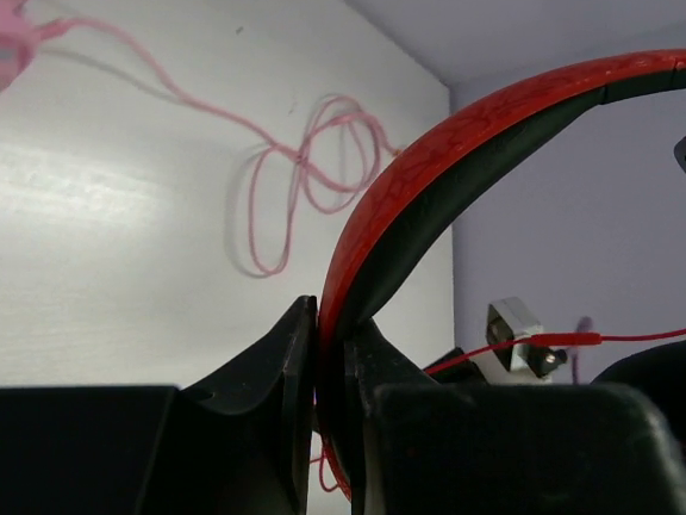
Query: How far does the camera sit from point (543, 95)?
[a] 6 centimeters
[b] 10 centimeters
Result: b
Query: Guess how far point (219, 194) is from the lens.
[a] 25 centimeters
[b] 45 centimeters
[c] 84 centimeters
[d] 13 centimeters
Result: b
Query: How far does point (160, 0) sit from the headband at (441, 166)?
[a] 42 centimeters
[b] 108 centimeters
[c] 174 centimeters
[d] 67 centimeters
Result: a
Query: Order point (160, 0) and the headband at (441, 166) by distance to the camera: which is closest?
[a] point (160, 0)
[b] the headband at (441, 166)
Result: b
Query: Could you tell me how far apart point (543, 95) and point (263, 228) really are?
[a] 28 centimeters
[b] 64 centimeters
[c] 18 centimeters
[d] 42 centimeters
Result: d
Query: Which is nearer to us in this shot, point (19, 357) or point (527, 118)?
[a] point (527, 118)
[b] point (19, 357)
Result: a
